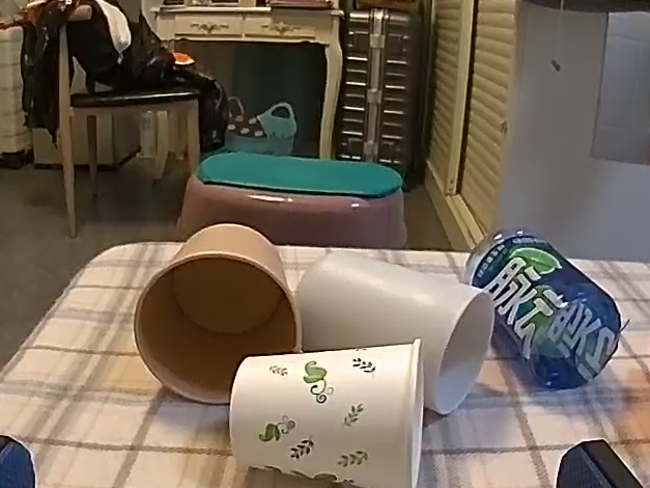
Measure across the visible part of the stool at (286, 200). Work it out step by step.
Actual size ≈ 31.8 cm
Edges: (186, 193), (403, 209)
Size in pixels = √((403 - 186)² + (209 - 193)²) = 218 px
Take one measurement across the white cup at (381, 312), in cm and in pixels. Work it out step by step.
Actual size ≈ 11.9 cm
Edges: (304, 274), (481, 363)
Size in pixels = √((481 - 304)² + (363 - 274)²) = 198 px
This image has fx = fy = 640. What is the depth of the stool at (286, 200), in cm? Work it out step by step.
Distance = focal length × actual size / size in pixels = 640 × 31.8 / 218 = 93.4 cm
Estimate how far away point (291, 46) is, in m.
2.558
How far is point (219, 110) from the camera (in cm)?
191.9
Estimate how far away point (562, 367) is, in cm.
35.7
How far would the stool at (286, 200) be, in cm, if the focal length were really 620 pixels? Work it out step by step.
Distance = focal length × actual size / size in pixels = 620 × 31.8 / 218 = 90.4 cm
